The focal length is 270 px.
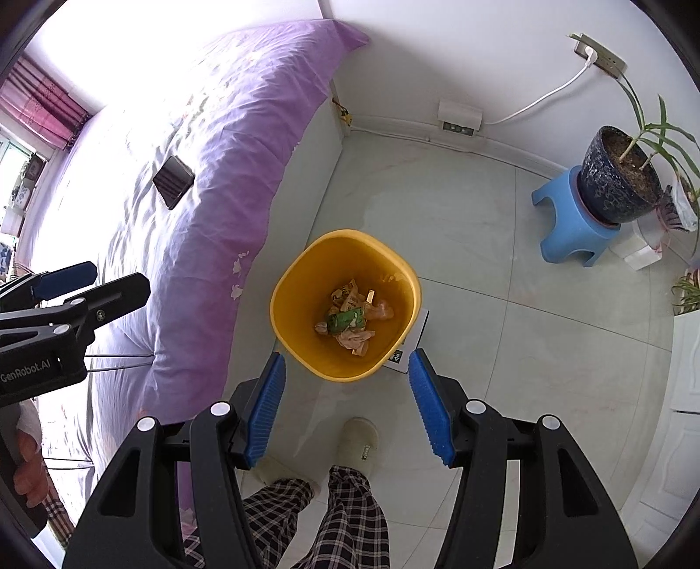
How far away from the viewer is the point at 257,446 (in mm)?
73

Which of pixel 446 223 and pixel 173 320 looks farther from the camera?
pixel 446 223

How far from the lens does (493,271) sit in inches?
29.05

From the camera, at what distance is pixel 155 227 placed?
383 millimetres

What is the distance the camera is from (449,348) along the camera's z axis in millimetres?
713

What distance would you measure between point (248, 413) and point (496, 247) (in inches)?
33.65

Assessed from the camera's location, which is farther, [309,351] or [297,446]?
[297,446]

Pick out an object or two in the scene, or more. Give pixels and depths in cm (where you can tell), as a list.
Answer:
- trash (350, 320): 54.9 cm
- flat white card (409, 346)

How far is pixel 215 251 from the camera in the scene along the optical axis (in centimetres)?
39.7

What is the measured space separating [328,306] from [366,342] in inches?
4.75

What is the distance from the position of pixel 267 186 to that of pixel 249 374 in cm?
49.5

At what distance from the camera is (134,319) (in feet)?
1.17

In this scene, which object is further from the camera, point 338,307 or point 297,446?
point 297,446

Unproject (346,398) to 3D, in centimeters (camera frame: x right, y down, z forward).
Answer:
(-0.6, 31.7, 73.0)

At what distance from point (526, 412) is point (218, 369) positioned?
837 mm

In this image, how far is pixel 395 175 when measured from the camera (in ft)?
2.83

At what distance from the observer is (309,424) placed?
72.9 centimetres

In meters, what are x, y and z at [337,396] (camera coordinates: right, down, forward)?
(-0.032, 0.314, 0.736)
